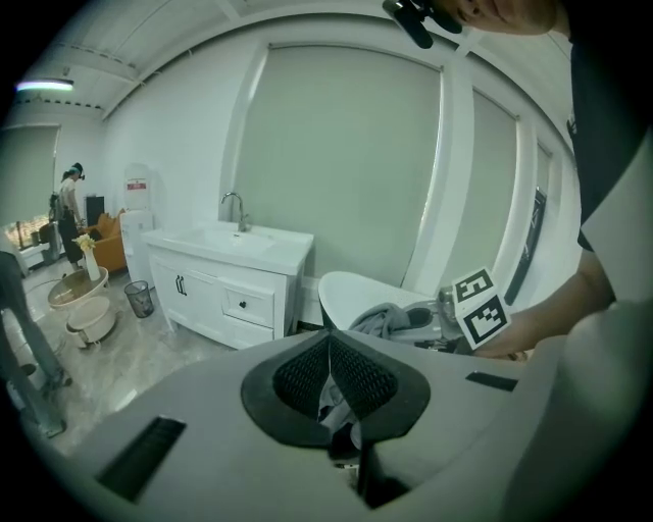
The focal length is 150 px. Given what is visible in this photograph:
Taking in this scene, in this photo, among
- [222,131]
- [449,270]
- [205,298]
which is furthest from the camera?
[449,270]

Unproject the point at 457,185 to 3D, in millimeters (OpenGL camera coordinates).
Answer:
(950, 524, -873)

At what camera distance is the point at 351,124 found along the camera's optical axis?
95.4 centimetres

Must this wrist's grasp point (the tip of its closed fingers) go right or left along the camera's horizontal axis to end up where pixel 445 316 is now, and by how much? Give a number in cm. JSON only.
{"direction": "right", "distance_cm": 17.0}

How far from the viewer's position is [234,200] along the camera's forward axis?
3.853 ft

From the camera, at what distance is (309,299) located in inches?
47.45

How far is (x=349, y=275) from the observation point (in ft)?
3.340

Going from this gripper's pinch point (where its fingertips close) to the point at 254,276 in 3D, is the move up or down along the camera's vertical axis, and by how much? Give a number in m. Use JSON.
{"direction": "down", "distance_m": 0.034}

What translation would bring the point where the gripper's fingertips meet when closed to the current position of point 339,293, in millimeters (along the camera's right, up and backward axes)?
(61, -170, -808)

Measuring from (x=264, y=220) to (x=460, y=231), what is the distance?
1.706m

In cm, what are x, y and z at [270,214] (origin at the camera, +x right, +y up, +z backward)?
(-46.4, 34.2, -119.2)

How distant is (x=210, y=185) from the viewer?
3.223 ft

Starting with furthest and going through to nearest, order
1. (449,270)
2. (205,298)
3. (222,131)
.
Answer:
(449,270) → (222,131) → (205,298)

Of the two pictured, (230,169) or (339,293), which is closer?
(339,293)

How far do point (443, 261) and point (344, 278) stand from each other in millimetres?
808

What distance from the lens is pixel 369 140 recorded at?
3.223ft

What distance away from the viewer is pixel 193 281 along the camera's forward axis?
26.30 inches

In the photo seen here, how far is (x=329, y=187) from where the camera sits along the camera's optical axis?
110.8cm

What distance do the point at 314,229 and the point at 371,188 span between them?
548mm

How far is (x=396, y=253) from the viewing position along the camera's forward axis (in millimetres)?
1232

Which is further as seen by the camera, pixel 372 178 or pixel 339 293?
pixel 372 178

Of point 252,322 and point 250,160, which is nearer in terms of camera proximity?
point 252,322

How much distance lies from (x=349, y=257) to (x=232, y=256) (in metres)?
0.890

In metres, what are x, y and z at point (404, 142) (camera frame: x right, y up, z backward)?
(0.595, 0.889, -0.964)

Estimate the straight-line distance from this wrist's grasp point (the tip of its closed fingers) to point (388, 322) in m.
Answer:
0.140

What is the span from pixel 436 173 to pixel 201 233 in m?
1.830

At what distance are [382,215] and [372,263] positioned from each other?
40.1 cm
